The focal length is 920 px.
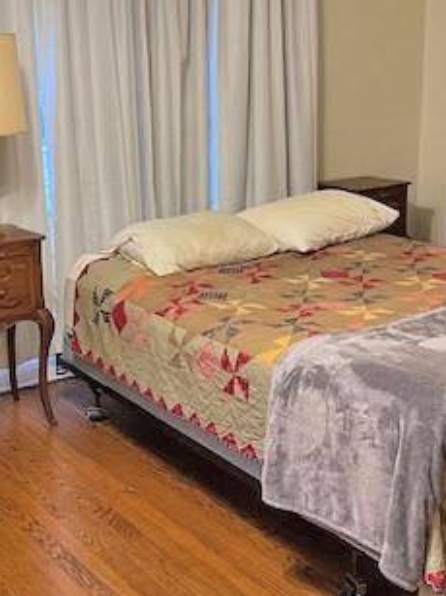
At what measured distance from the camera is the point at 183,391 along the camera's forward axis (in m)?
2.98

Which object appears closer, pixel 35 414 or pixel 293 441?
pixel 293 441

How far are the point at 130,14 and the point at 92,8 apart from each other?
18 cm

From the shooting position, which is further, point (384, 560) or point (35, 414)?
point (35, 414)

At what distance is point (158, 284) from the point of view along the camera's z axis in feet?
11.0

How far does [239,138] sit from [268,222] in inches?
24.6

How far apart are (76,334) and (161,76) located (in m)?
1.23

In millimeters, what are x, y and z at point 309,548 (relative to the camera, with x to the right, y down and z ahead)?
(247, 719, 2725)

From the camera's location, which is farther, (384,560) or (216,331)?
(216,331)

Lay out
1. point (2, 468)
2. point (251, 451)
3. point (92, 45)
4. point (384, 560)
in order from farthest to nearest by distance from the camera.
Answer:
point (92, 45), point (2, 468), point (251, 451), point (384, 560)

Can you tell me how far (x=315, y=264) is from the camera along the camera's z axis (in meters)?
3.66

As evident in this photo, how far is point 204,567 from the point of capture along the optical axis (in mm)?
2628

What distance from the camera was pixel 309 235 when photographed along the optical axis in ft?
12.6

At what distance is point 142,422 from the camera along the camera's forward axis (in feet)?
11.9

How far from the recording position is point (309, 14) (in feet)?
14.7

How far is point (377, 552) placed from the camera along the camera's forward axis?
2284 millimetres

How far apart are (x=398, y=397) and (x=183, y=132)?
224 centimetres

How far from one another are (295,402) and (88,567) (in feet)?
2.47

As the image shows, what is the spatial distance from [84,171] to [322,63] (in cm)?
153

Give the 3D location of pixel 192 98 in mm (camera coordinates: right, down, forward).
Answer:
(-137, -912, 4172)

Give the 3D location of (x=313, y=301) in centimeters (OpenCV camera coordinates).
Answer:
(30, 1, 313)

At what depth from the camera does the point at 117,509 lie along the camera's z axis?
9.65 ft

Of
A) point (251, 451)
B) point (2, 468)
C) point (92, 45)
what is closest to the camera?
point (251, 451)
